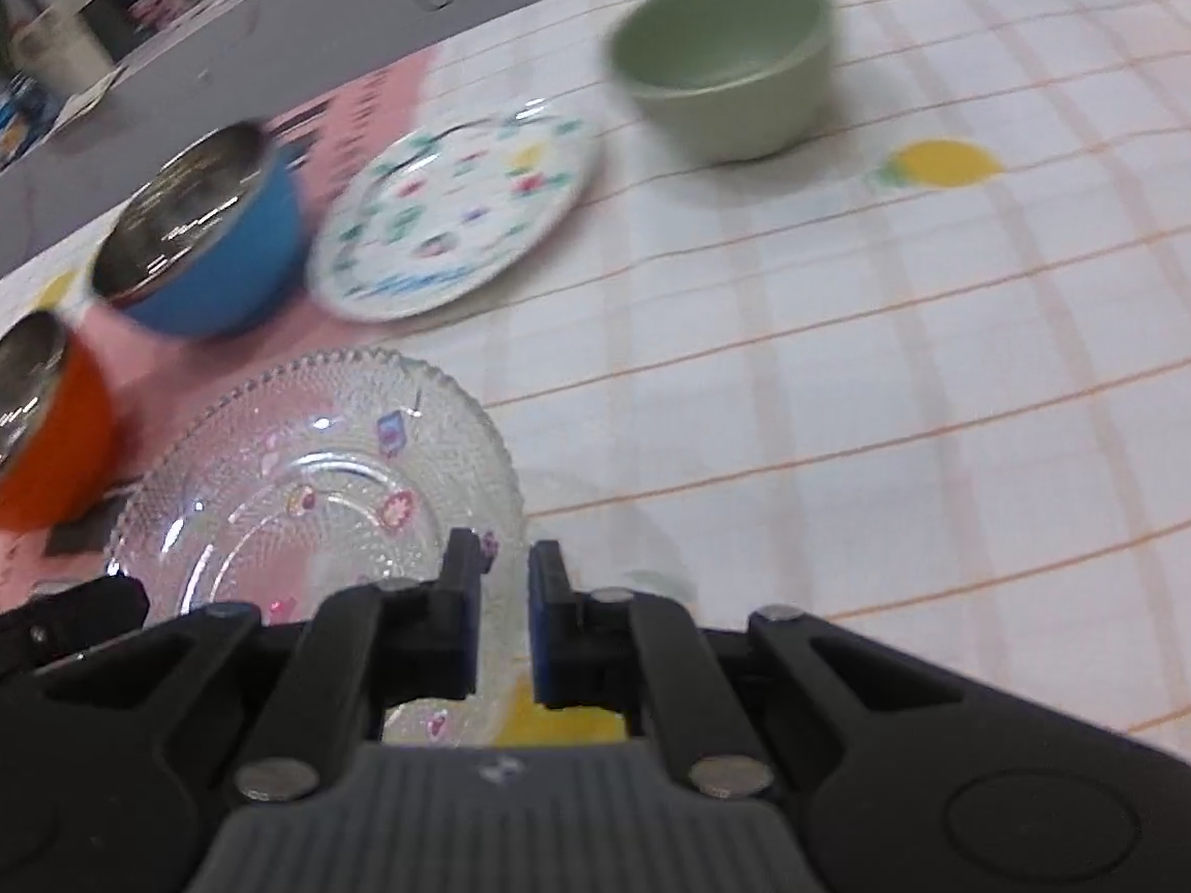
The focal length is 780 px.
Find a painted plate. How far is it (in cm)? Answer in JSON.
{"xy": [444, 210], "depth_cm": 37.2}
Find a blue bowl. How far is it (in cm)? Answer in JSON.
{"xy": [203, 252], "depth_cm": 33.2}
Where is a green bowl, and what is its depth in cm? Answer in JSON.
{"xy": [731, 56], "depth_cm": 31.5}
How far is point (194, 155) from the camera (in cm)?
41.3
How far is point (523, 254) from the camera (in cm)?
33.0
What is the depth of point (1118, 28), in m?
0.246
